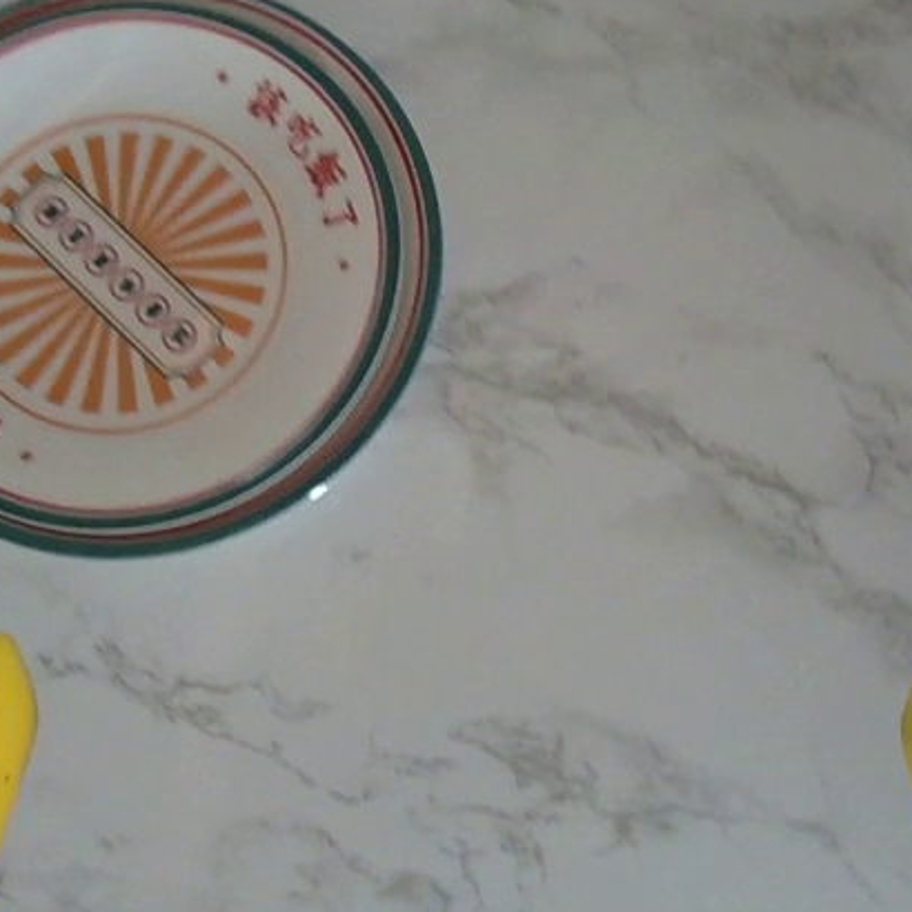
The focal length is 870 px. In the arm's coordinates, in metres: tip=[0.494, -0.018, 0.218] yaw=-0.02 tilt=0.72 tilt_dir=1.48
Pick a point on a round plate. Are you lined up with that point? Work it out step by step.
Round plate: at (116, 352)
Spot straight below the gripper: (435, 622)
Gap right in the image ~ -0.107 m
Gap up in the image ~ 0.086 m
Image right, in the arm's axes = (cos(yaw), sin(yaw)) = (cos(-0.02), sin(-0.02)) = (1.000, -0.020)
Image up, in the arm's axes = (-sin(yaw), cos(yaw)) = (0.020, 1.000)
Move = gap right * image right + gap up * image up = -0.107 * (1.000, -0.020) + 0.086 * (0.020, 1.000) = (-0.105, 0.088) m
Goal = tip + move = (0.494, -0.018) + (-0.105, 0.088) = (0.389, 0.070) m
Length of the move = sqrt((-0.105)**2 + 0.088**2) = 0.137 m
Lined up (within 0.02 m)? 0.137 >= 0.02, so no
